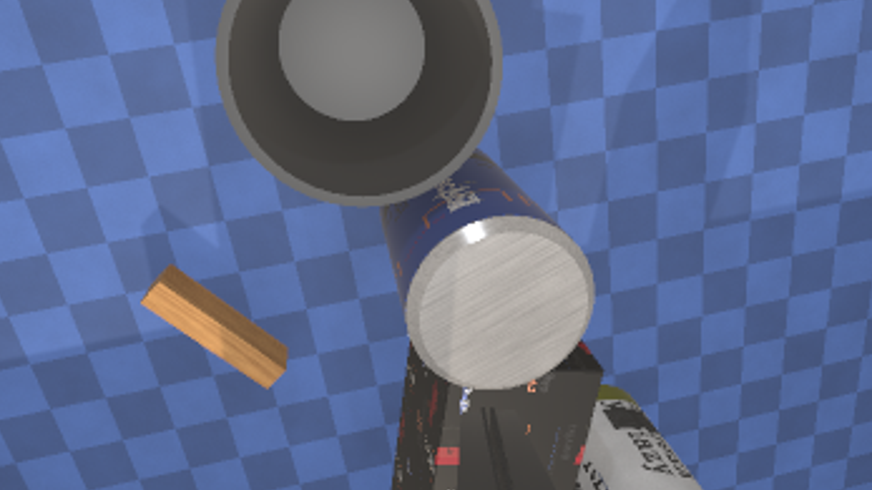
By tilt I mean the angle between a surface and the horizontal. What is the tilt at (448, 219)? 90 degrees
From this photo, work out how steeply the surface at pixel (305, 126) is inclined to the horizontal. 82 degrees
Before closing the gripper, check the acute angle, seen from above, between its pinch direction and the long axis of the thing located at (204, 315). 47 degrees
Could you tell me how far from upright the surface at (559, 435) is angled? 90 degrees
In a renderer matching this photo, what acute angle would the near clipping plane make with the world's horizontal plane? 24 degrees
